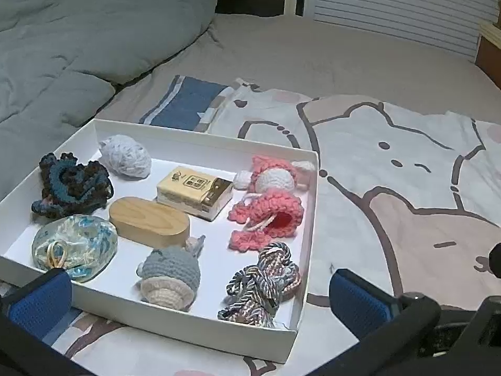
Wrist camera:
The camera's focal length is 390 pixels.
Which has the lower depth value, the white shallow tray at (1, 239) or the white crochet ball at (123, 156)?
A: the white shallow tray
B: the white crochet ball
A
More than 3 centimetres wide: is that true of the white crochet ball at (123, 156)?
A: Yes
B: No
A
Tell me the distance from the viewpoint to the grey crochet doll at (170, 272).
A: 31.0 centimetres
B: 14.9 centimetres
A
